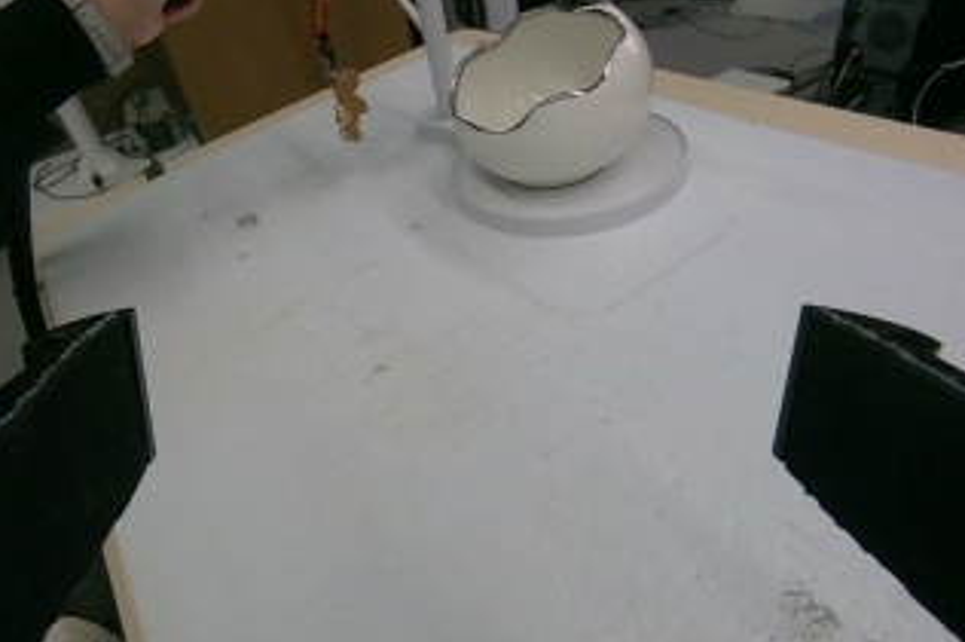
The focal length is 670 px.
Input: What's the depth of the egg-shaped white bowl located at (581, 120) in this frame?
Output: 0.398 meters.
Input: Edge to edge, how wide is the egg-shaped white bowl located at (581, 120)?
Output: 0.126 meters.
